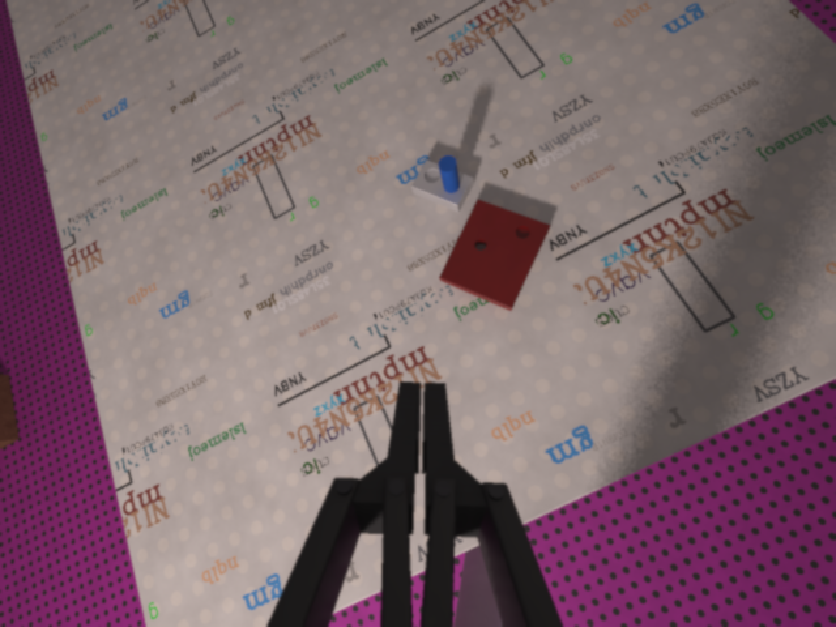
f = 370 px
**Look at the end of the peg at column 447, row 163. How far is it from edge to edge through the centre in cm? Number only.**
1.9

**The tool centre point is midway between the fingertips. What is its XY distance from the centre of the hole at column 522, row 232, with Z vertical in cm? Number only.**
18.2

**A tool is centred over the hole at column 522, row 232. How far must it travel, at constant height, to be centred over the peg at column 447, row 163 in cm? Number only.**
9.6

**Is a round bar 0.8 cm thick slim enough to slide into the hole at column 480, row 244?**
yes

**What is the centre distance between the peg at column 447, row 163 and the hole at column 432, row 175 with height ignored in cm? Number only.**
2.7

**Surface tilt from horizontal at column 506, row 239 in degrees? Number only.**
0

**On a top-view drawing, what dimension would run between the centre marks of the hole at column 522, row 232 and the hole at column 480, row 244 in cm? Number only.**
4.6

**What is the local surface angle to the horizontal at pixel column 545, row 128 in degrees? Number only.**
0

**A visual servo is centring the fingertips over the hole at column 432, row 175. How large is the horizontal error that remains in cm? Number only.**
24.8

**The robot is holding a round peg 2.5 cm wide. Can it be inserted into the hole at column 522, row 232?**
no

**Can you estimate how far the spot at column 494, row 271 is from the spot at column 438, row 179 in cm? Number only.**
12.9

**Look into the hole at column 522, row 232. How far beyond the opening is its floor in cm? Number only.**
0.4

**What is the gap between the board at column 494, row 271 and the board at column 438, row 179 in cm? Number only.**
1.6

